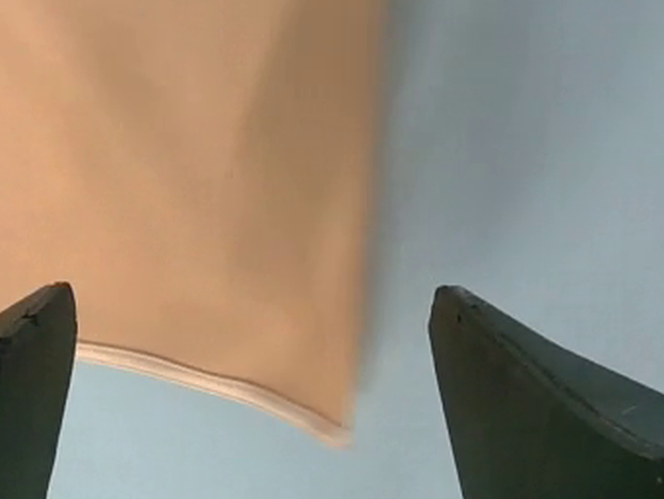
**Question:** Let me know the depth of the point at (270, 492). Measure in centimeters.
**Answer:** 27.3 centimeters

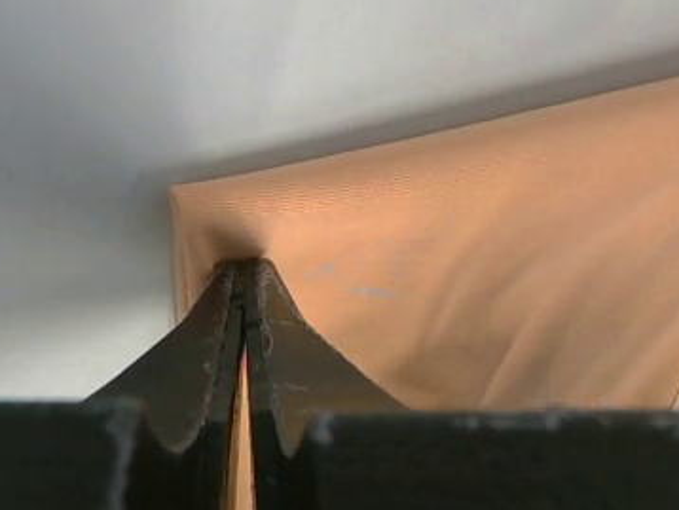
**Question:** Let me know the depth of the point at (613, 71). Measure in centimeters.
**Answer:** 18.9 centimeters

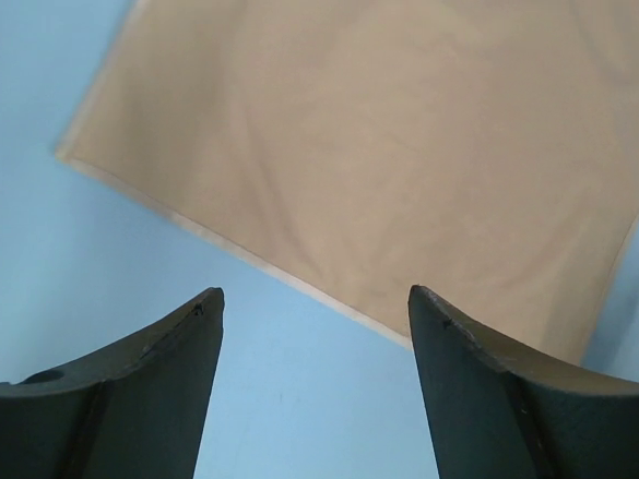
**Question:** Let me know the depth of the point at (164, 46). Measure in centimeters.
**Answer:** 29.8 centimeters

